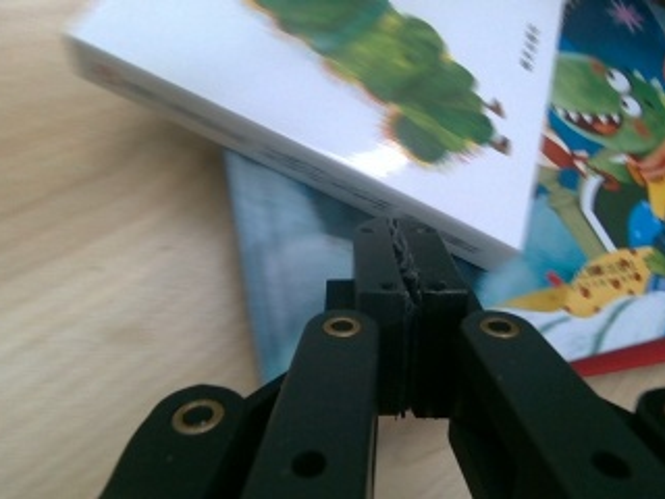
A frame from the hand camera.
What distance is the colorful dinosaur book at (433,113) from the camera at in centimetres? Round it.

13 centimeters

